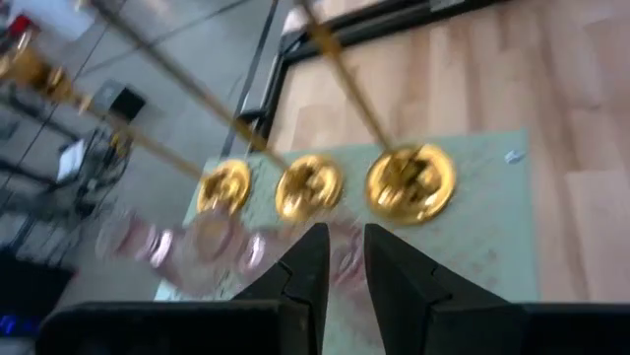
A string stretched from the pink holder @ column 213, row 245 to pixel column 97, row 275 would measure 2.47 meters.
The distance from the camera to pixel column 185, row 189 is 2.08 meters.
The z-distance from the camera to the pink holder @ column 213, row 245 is 0.18 meters.
